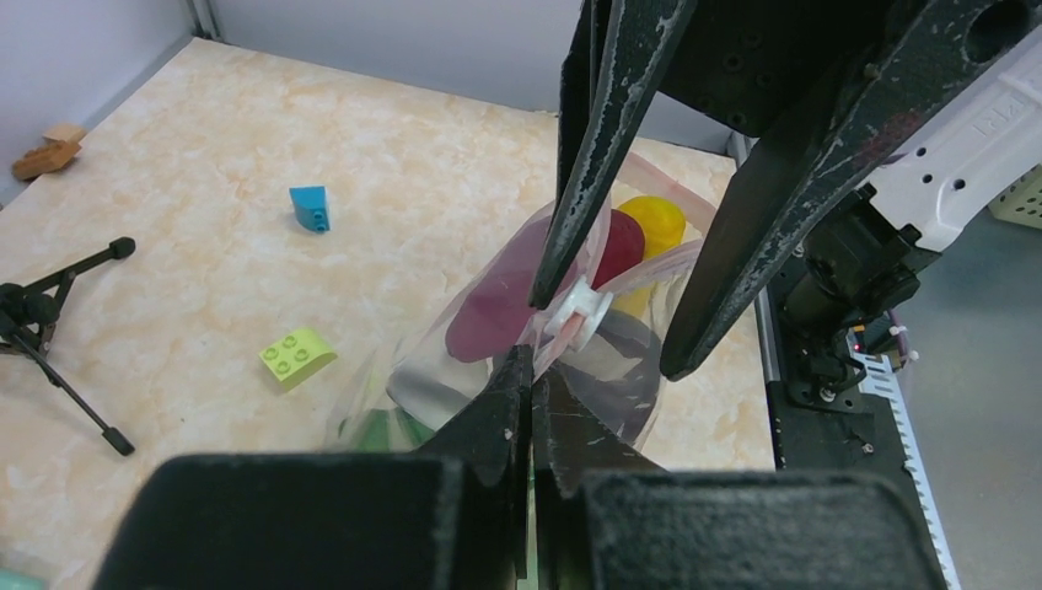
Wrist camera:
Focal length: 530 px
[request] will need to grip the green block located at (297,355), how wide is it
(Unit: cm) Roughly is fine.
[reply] 4 cm
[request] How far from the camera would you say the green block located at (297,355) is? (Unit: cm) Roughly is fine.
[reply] 41 cm
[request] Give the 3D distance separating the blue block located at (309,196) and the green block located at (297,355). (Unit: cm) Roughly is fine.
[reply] 16 cm
